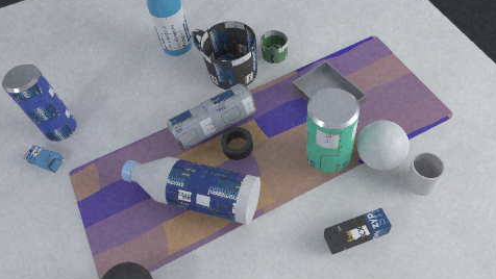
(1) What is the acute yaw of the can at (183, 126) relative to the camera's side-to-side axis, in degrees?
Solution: 30
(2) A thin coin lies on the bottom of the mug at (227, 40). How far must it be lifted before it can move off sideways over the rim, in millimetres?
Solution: 69
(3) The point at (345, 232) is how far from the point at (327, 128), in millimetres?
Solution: 137
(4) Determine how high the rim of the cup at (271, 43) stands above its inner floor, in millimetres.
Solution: 33
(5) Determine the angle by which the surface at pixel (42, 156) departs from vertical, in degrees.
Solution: 90
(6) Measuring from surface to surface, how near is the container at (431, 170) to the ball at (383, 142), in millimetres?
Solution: 10
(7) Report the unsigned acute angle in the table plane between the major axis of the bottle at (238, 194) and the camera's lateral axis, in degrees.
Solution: 17
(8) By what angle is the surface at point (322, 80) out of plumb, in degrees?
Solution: 90
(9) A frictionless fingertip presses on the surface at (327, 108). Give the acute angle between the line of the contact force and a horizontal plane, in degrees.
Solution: 90
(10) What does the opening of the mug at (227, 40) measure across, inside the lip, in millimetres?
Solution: 87
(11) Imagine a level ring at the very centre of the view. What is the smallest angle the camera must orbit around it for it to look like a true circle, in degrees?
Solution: 33
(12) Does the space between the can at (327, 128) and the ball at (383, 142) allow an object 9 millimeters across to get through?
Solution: nope
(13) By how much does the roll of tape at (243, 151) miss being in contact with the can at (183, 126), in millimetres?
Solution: 5
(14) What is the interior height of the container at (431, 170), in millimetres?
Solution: 41
